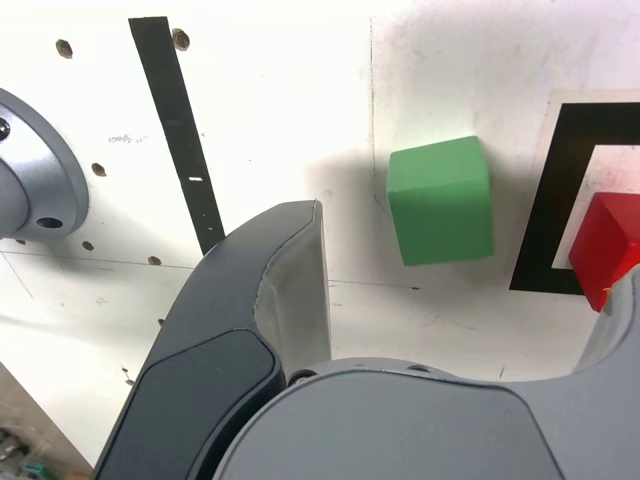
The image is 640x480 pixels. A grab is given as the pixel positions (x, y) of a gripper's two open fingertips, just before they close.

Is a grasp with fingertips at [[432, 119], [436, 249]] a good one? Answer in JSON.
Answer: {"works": true}

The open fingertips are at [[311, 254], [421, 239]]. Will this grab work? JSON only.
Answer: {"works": false, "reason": "finger_hits_object"}

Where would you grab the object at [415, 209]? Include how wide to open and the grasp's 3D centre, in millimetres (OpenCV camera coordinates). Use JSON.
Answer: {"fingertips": [[375, 201], [508, 178]], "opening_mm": 62, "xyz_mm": [58, -24, 186]}

